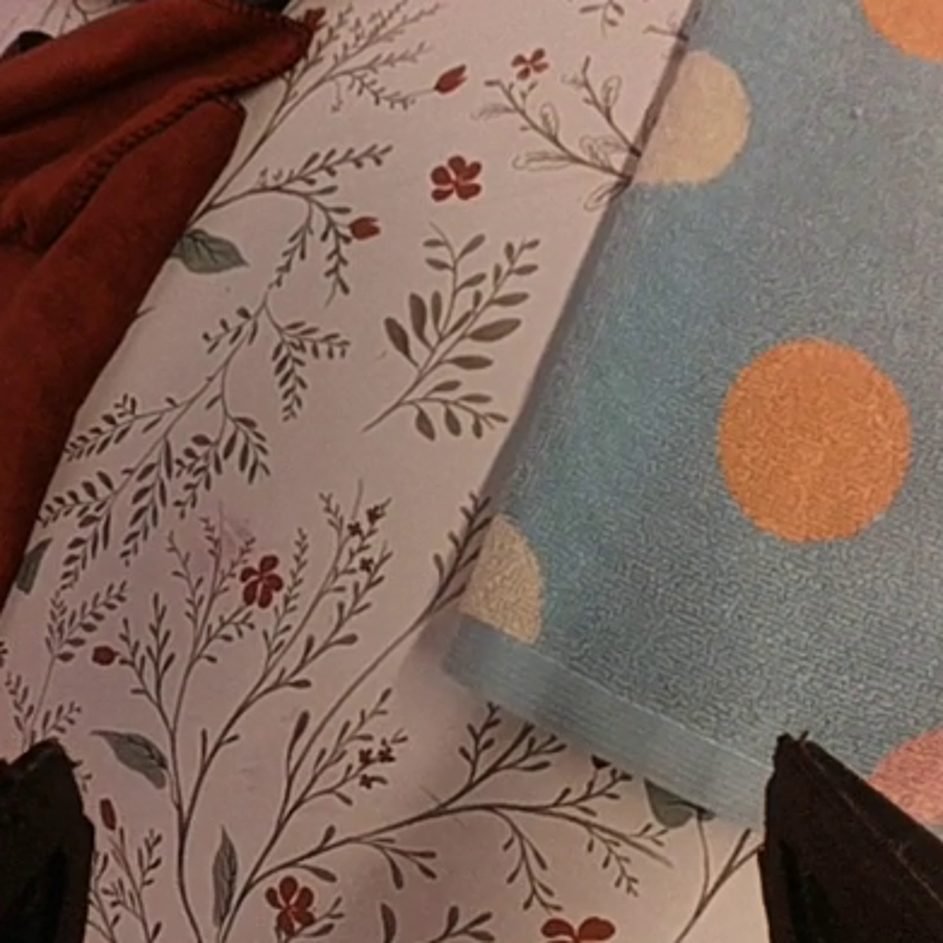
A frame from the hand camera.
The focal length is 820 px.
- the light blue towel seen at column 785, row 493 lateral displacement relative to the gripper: Right 81 millimetres.
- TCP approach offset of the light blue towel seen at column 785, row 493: 82 millimetres.
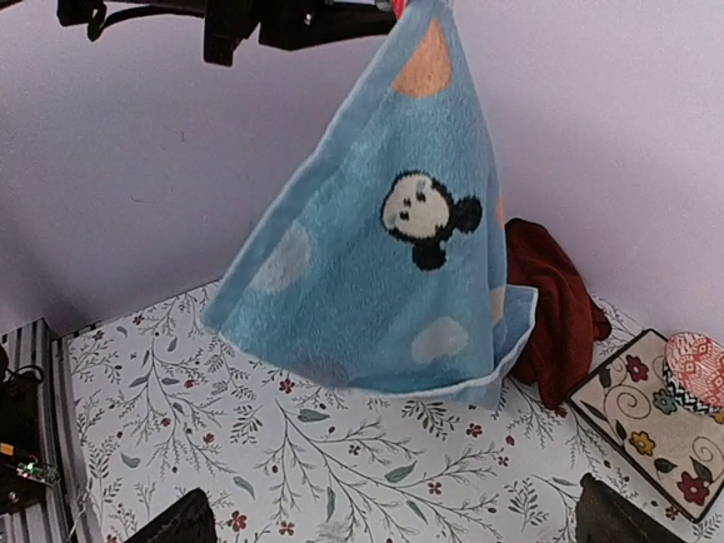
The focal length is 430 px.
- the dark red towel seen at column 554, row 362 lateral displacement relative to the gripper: Right 194 millimetres.
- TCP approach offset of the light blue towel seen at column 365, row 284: 149 millimetres.
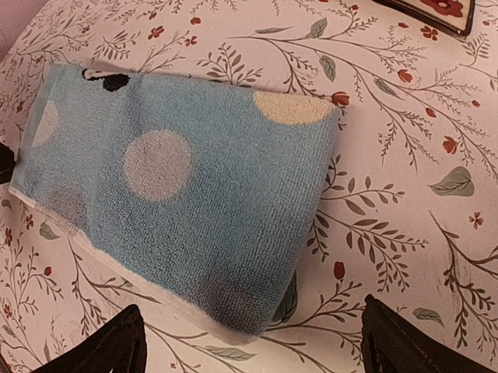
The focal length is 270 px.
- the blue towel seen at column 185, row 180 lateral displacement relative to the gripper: Left 36 millimetres.
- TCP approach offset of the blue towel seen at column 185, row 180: 66 millimetres.
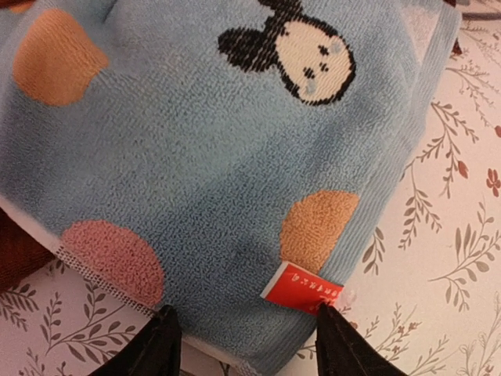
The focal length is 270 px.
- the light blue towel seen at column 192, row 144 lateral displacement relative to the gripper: Left 20 millimetres.
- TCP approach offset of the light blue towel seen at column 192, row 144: 26 millimetres.
